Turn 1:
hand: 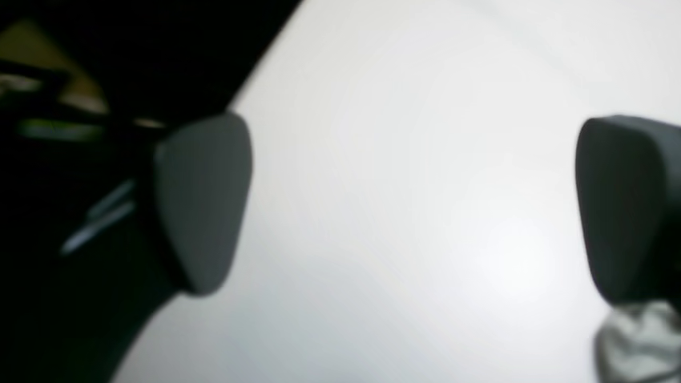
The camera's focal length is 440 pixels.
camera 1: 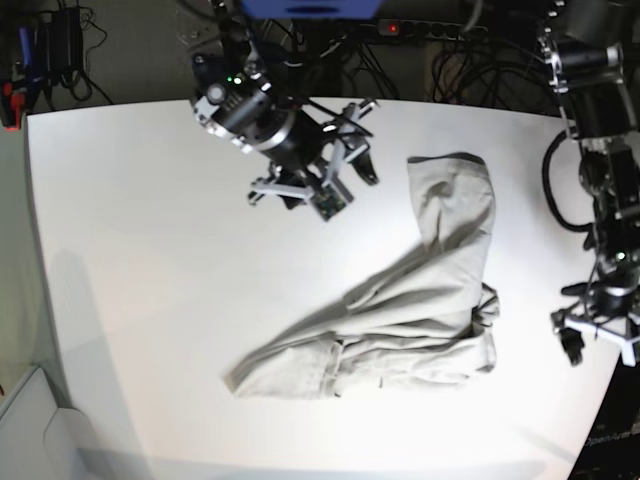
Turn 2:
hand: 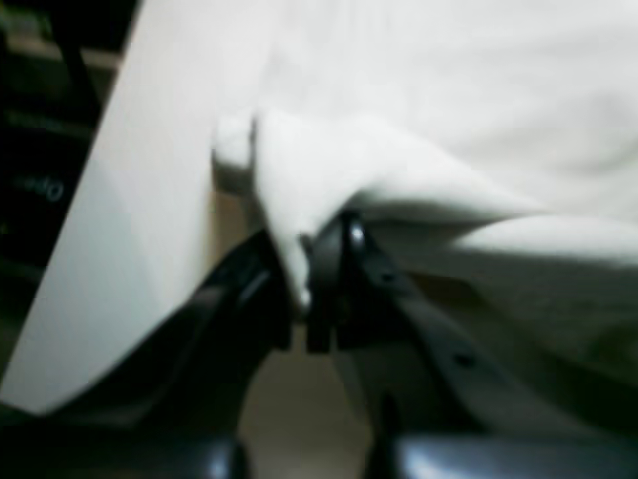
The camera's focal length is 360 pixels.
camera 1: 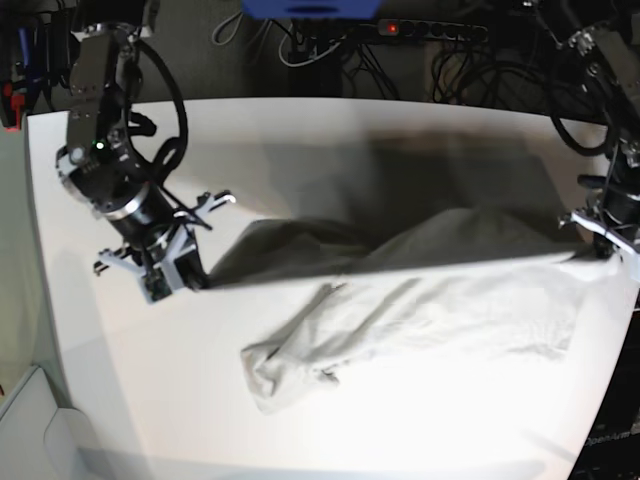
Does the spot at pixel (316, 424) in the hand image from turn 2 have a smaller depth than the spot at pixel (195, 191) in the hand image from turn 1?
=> No
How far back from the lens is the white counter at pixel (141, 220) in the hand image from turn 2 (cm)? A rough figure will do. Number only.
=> 29
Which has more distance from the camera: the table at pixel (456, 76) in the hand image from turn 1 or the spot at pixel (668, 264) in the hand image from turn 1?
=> table at pixel (456, 76) in the hand image from turn 1
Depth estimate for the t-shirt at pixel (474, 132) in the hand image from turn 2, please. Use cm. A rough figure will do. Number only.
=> 25
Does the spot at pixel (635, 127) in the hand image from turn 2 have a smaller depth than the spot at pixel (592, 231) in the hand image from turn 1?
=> No
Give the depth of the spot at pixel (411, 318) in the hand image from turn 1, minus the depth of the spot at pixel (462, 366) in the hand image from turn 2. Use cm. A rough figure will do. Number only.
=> 20
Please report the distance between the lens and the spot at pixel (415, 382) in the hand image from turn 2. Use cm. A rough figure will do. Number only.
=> 7
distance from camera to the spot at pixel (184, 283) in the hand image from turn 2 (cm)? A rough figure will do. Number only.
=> 28
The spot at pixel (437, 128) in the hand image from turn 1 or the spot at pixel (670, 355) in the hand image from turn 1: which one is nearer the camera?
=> spot at pixel (670, 355) in the hand image from turn 1
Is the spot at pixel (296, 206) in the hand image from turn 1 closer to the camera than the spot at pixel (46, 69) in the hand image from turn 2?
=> Yes
